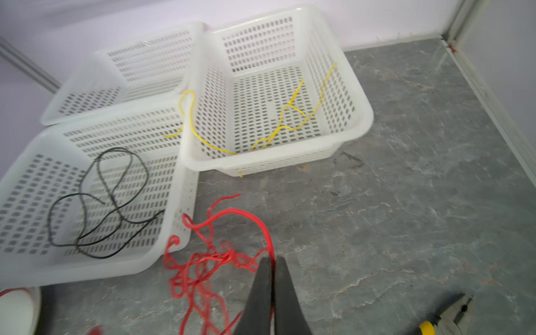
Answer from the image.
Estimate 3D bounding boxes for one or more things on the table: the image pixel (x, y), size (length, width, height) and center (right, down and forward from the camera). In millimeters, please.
1. white plastic basket: [244, 74]; [351, 260, 109]; [1, -136, 363] mm

